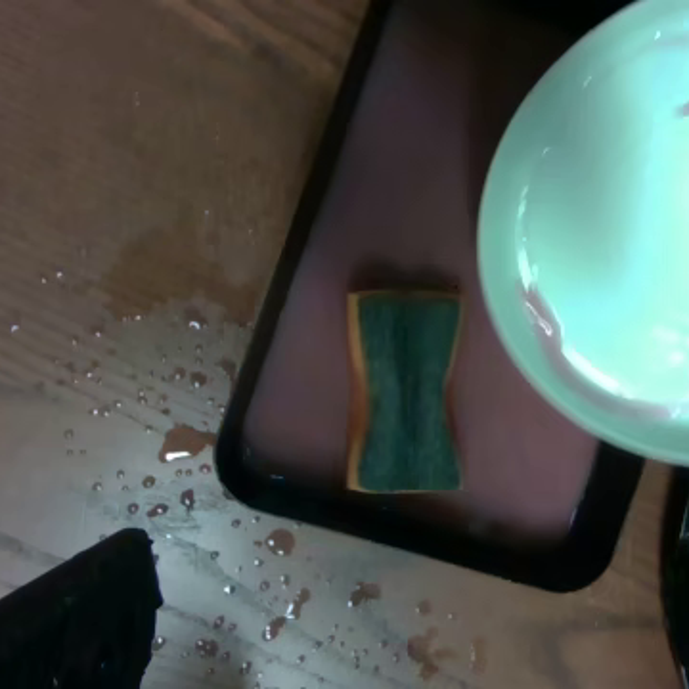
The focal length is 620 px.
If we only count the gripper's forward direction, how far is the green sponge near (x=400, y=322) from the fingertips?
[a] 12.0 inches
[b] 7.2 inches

[b] 7.2 inches

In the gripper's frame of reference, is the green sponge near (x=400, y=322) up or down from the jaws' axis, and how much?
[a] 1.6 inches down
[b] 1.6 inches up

[a] 1.6 inches down

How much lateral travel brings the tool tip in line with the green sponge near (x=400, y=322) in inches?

0.2 inches left

